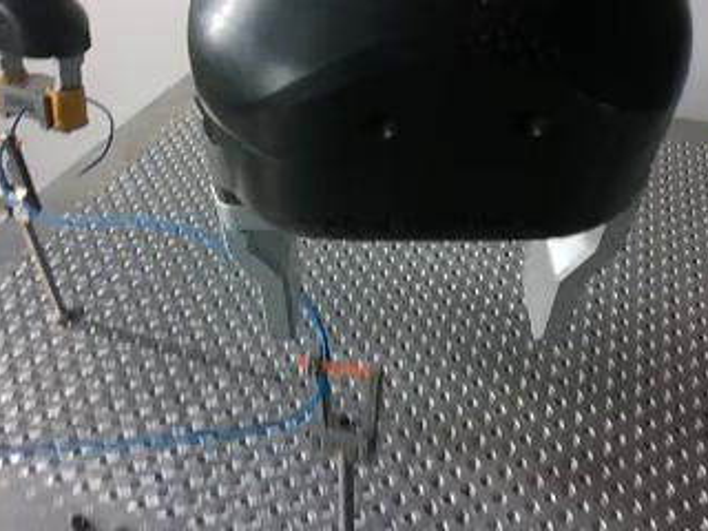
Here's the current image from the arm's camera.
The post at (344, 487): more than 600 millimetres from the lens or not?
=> No
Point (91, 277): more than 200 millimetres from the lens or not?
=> Yes
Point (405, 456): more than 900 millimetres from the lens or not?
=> No
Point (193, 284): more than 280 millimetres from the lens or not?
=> Yes
